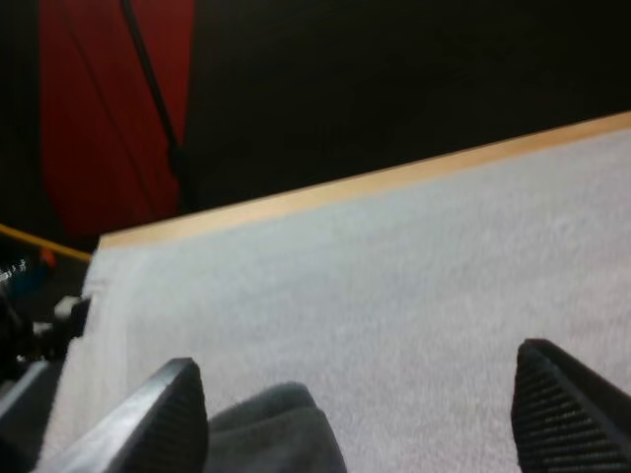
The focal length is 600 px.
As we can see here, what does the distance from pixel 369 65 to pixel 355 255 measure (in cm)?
61.2

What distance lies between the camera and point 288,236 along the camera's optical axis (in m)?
0.599

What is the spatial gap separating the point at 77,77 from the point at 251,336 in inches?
30.00

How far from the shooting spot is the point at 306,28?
1023 mm

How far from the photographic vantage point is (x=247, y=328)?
50.4cm

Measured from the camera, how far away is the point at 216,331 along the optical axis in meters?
0.509

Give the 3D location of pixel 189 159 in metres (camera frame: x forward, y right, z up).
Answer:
(1.134, -0.261, 0.165)

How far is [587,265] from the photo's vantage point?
0.470 metres

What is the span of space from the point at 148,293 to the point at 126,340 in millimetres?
59

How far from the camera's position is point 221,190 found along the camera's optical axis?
3.831ft

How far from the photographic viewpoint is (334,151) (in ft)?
3.731

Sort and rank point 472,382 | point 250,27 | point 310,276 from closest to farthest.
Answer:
point 472,382 < point 310,276 < point 250,27

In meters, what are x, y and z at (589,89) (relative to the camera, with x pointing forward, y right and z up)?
(1.102, 0.475, 0.287)

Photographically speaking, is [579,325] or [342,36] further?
[342,36]

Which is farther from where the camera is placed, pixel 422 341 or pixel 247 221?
pixel 247 221

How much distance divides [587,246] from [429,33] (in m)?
0.661

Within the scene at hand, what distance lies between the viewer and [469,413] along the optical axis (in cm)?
40.2

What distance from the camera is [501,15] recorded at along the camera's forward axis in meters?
1.027

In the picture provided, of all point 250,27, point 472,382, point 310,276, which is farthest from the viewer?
point 250,27

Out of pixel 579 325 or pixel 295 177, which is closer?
pixel 579 325

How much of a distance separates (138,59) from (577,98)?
0.786m

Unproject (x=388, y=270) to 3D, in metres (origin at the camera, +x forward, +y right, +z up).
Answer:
(0.522, 0.053, -0.021)

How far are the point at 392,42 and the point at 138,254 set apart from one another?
623 millimetres
